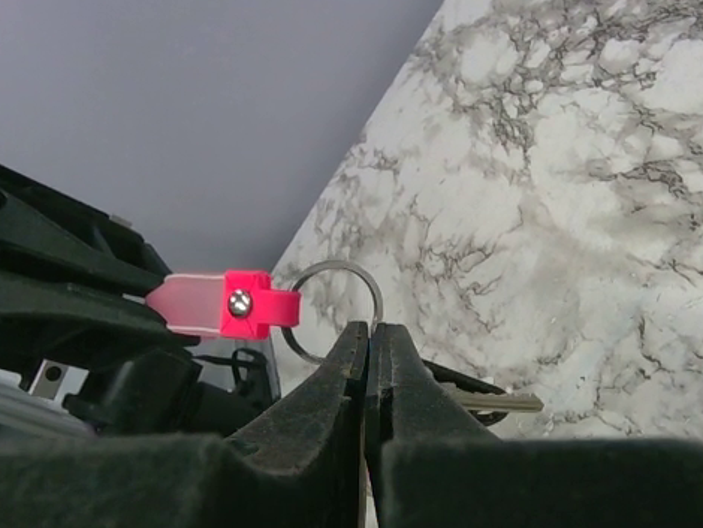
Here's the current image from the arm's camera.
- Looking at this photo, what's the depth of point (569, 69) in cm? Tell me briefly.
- I'd estimate 37.8 cm.
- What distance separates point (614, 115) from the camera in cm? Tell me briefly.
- 31.7 cm from the camera.
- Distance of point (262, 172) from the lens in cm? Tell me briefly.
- I'd say 75.1 cm.
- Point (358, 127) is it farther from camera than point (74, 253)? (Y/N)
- Y
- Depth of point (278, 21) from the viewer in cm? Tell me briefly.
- It's 69.2 cm away.
